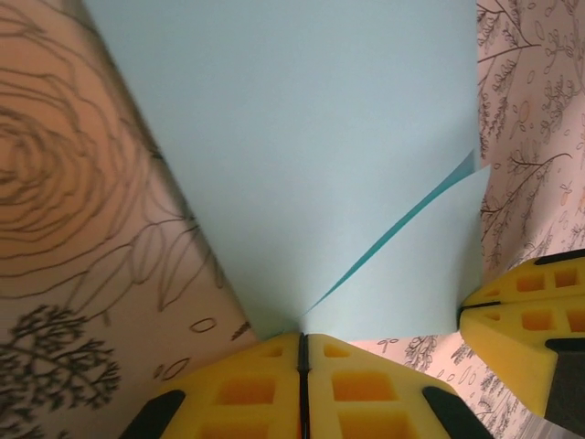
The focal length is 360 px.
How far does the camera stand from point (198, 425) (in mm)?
56

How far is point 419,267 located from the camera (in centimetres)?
12.1

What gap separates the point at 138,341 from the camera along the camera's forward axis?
0.067 meters

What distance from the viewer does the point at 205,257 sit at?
72 mm

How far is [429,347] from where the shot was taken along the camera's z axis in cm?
14.1

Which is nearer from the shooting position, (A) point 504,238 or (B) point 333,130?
(B) point 333,130

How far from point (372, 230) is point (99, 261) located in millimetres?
69

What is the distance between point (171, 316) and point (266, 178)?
0.111 feet

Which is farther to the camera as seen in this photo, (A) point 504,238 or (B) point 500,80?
(A) point 504,238

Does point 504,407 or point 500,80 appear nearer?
point 500,80

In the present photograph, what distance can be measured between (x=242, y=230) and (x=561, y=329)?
0.375 feet

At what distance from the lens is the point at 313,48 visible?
75 millimetres

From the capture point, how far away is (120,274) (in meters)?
0.063

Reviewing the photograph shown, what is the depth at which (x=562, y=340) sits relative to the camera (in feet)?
0.374

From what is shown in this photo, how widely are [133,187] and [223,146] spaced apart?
1.8cm

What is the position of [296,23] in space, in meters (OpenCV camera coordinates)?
(0.000, -0.040, 0.072)

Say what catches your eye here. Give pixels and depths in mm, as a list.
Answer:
- paper (302, 138): 78 mm

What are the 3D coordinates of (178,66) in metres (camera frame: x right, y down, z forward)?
(-0.020, -0.027, 0.061)
